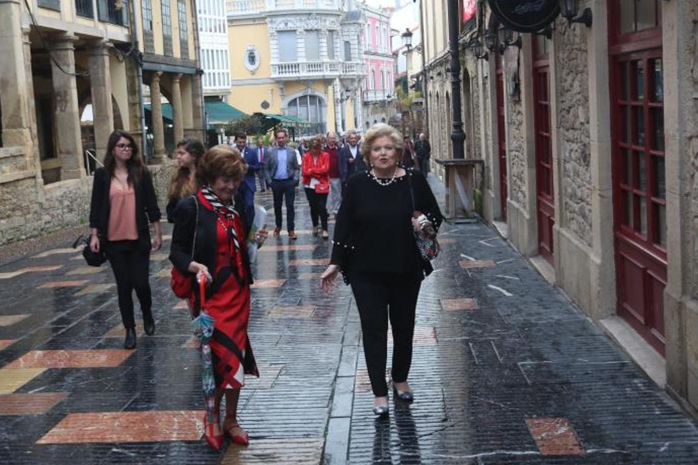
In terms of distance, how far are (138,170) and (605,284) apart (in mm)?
3942

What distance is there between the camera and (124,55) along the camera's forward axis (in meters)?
25.3

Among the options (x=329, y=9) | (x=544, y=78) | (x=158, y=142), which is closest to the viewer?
(x=544, y=78)

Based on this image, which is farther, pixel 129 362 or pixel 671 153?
pixel 129 362

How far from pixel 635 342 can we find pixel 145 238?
3971 millimetres

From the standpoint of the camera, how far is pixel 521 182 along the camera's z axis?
1217cm

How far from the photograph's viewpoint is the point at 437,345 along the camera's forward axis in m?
7.46

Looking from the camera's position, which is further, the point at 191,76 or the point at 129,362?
the point at 191,76

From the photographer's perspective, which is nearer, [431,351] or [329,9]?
[431,351]

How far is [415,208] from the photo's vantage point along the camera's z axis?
5.60 metres

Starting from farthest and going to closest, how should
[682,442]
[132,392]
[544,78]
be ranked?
[544,78]
[132,392]
[682,442]

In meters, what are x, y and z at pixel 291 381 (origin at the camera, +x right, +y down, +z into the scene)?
(-0.40, 1.04, 6.62)

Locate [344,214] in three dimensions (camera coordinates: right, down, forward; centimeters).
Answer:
(-3, -11, 569)

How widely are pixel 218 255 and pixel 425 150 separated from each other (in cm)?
2342

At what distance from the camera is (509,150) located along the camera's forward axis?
13.1 metres

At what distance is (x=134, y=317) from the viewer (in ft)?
27.6

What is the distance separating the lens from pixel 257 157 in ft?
68.5

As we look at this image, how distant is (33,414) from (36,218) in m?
12.9

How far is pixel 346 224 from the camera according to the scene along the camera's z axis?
18.7 ft

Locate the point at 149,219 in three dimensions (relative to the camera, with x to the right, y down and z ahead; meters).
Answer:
(-1.70, -0.11, 8.02)

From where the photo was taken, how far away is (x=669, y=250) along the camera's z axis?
18.8 feet

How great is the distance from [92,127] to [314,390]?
1090 inches

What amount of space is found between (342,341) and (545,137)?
4.37 m
